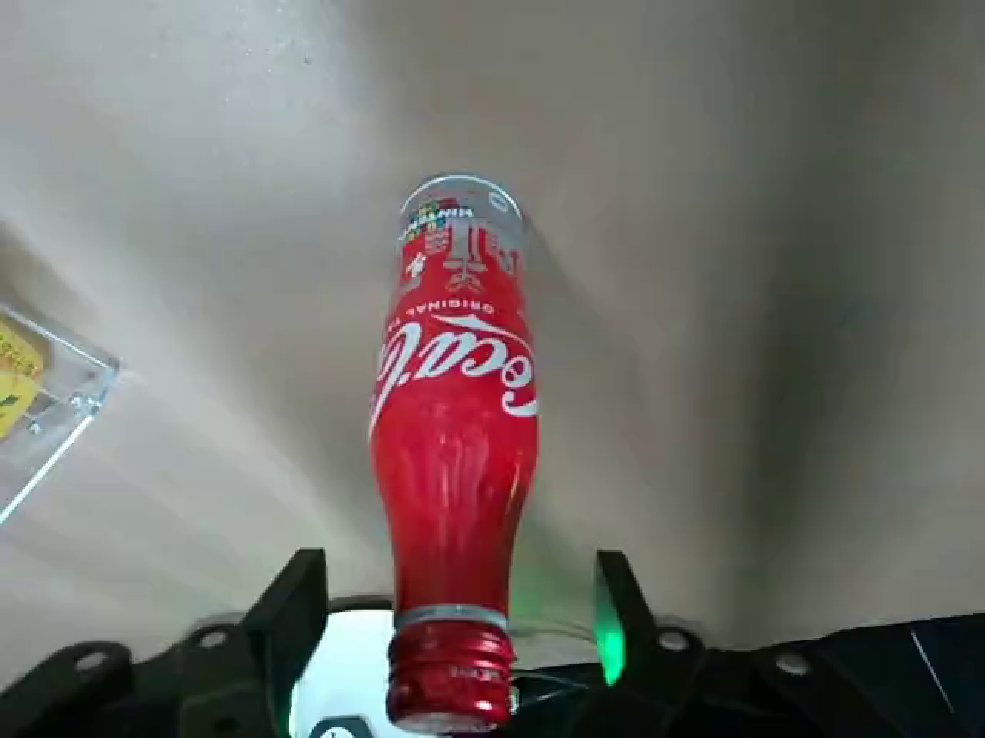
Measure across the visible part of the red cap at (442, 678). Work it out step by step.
Actual size ≈ 2.6 cm
Edge pixels: (390, 678), (508, 678)
Size in the image = 508 - 390 = 118 px
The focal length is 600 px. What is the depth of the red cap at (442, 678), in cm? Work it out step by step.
Depth = focal length * actual size / size in the image = 600 * 2.6 / 118 = 13.2 cm
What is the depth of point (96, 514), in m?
0.424
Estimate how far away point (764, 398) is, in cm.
33.6
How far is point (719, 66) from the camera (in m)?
0.205
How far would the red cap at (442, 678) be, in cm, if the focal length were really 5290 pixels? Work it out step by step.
Depth = focal length * actual size / size in the image = 5290 * 2.6 / 118 = 116.6 cm
